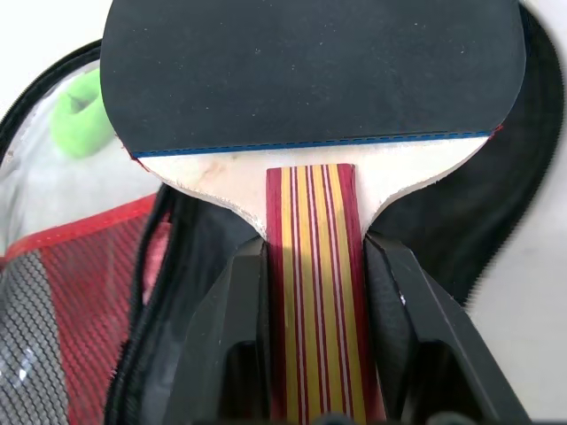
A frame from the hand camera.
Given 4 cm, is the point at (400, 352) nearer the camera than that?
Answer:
no
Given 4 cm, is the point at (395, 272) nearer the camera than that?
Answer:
no
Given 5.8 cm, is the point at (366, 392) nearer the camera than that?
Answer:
no
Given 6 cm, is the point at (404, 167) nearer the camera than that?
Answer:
no
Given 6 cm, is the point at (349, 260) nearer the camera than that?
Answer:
no
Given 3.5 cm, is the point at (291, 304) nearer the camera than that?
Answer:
no
